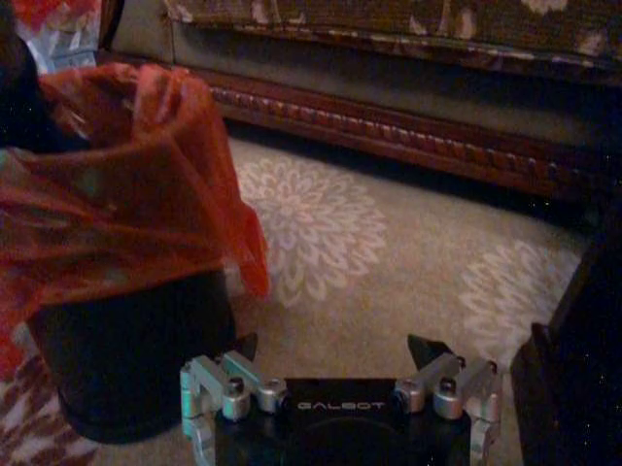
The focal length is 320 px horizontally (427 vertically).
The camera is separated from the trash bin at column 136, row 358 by 329 mm.
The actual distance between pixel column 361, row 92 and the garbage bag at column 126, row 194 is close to 583 mm.
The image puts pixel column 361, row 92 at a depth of 729 mm.
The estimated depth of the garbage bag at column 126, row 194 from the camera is 260 mm.
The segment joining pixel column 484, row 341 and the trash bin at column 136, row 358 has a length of 489 mm.
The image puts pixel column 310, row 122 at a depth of 779 mm.
